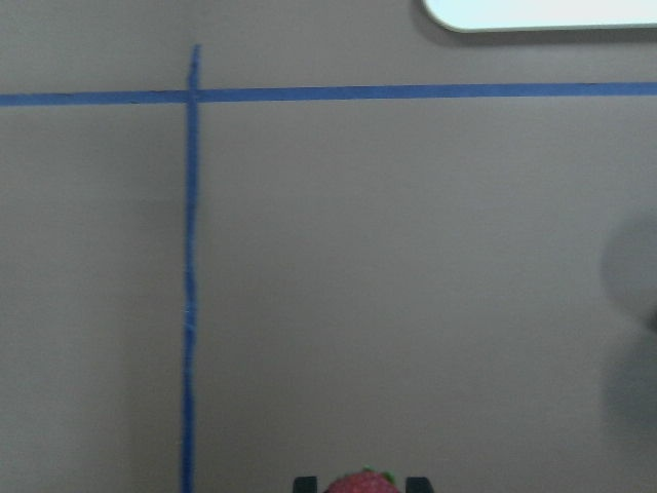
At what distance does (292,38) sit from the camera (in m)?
0.353

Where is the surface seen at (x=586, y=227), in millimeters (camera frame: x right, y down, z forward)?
(188, -16, 349)

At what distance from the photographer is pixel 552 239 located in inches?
13.74

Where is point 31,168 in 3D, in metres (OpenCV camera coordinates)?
(-0.222, -0.060, 0.355)

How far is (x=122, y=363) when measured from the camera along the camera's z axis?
35.3 cm

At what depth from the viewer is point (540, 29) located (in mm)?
348

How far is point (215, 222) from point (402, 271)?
5.64 inches

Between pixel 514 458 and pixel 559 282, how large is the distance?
0.132m

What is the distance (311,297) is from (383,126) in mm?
136

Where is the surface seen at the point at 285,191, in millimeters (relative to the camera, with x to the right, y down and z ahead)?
(-32, -43, 352)

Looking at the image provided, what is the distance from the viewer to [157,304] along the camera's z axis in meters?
0.353

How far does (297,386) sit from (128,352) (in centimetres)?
12.7

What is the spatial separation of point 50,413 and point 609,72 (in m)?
0.483

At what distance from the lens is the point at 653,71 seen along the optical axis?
1.143ft

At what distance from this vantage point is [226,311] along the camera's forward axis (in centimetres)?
35.2

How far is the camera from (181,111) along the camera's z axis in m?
0.353

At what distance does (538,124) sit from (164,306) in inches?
12.03

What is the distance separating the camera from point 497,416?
347 millimetres
